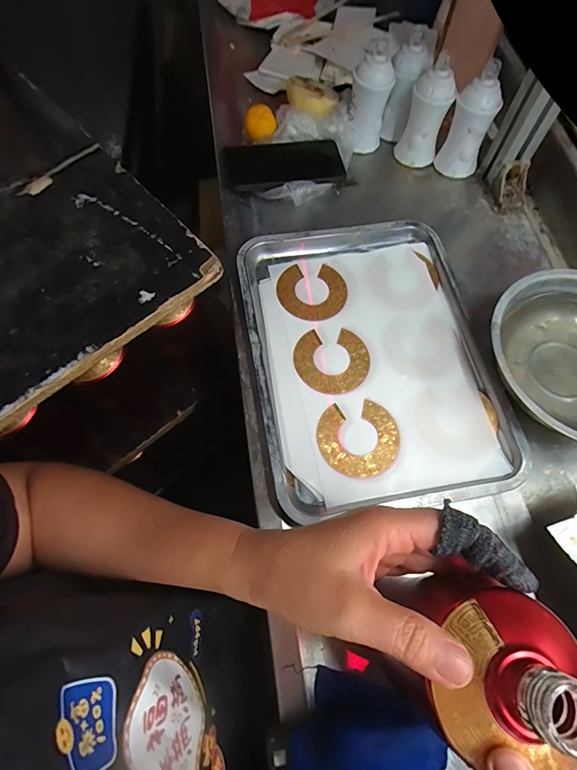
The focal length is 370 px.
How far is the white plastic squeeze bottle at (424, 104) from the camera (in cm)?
50.6
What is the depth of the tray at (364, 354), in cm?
41.4
